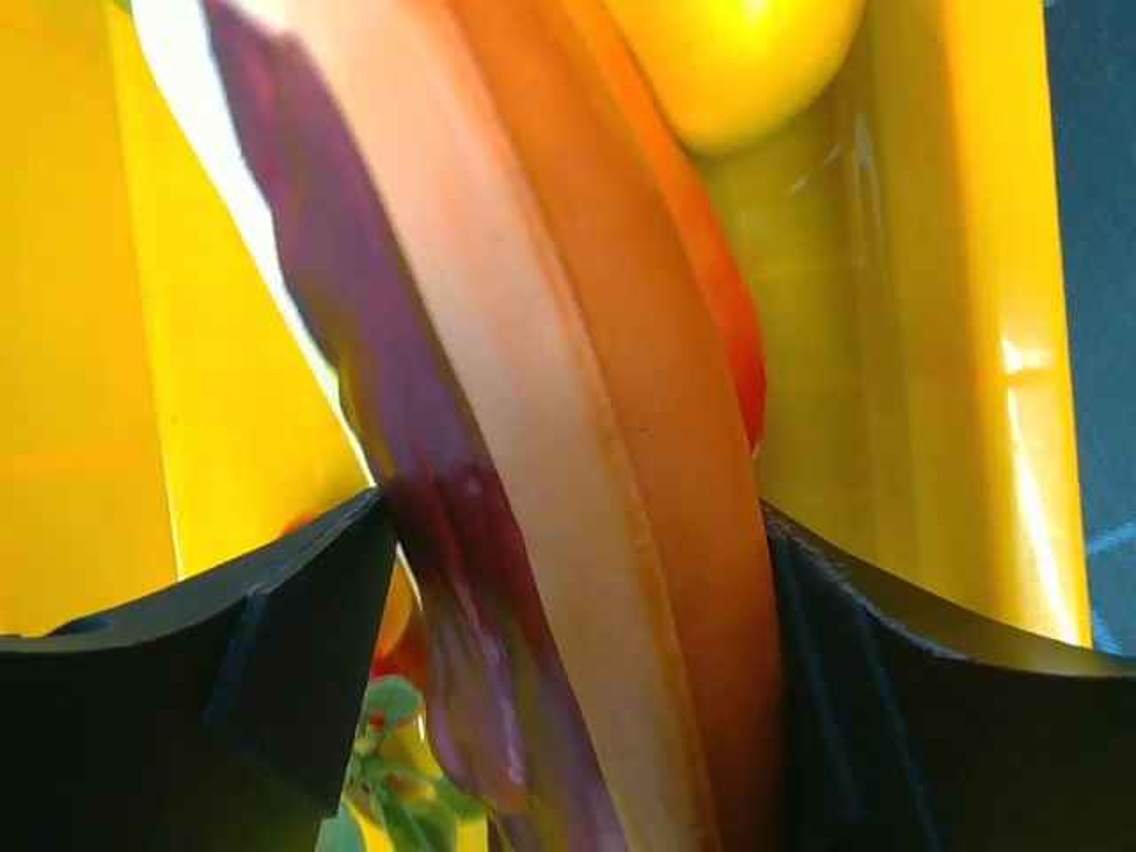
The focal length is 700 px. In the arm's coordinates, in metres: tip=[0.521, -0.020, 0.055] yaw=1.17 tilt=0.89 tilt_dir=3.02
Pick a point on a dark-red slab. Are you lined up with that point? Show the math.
Dark-red slab: at (473, 547)
Going straight down, the gripper lands at: (557, 508)
Offset right in the picture ≈ 0.002 m
Offset up in the picture ≈ 0.000 m
Picture right, in the arm's axes = (cos(yaw), sin(yaw)) = (cos(1.17), sin(1.17)) = (0.390, 0.921)
Picture up, in the arm's axes = (-sin(yaw), cos(yaw)) = (-0.921, 0.390)
Move = offset right × picture right + offset up × picture up = 0.002 × (0.390, 0.921) + 0.000 × (-0.921, 0.390) = (0.001, 0.002) m
Goal = tip + move = (0.521, -0.020) + (0.001, 0.002) = (0.522, -0.018) m
Length of the move = √(0.001² + 0.002²) = 0.002 m
Lined up (within 0.02 m)? 0.002 < 0.02, so yes
